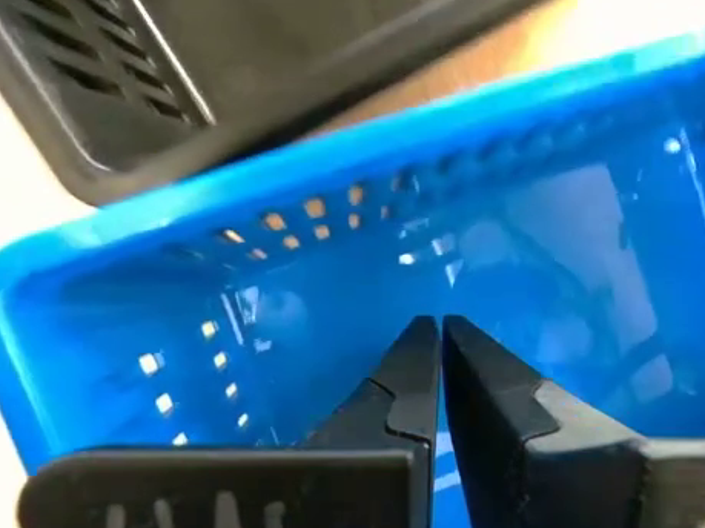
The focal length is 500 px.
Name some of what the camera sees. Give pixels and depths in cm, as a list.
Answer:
- glossy blue perforated plastic basket (559, 292): 17.9 cm

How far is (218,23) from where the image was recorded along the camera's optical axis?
0.171 meters

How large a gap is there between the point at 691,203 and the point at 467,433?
15.6cm

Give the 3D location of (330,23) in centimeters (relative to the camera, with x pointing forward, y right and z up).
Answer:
(17.1, -0.7, 8.2)

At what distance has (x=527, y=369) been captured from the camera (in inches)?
2.96

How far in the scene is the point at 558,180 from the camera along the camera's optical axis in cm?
17.5

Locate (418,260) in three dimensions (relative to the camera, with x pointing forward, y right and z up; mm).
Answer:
(177, 24, 1)

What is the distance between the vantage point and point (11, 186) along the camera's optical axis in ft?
0.601

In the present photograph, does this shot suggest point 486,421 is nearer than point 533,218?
Yes

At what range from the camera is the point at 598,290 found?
179mm

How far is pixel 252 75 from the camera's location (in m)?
0.172

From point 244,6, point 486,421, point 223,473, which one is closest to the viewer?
point 223,473

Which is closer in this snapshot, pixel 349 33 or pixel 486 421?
pixel 486 421

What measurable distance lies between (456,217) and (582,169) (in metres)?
0.050

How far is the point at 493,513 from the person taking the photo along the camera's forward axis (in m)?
0.069

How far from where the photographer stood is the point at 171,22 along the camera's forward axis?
6.72 inches

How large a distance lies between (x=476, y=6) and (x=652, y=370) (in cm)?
15.0

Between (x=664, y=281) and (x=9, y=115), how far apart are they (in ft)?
0.796
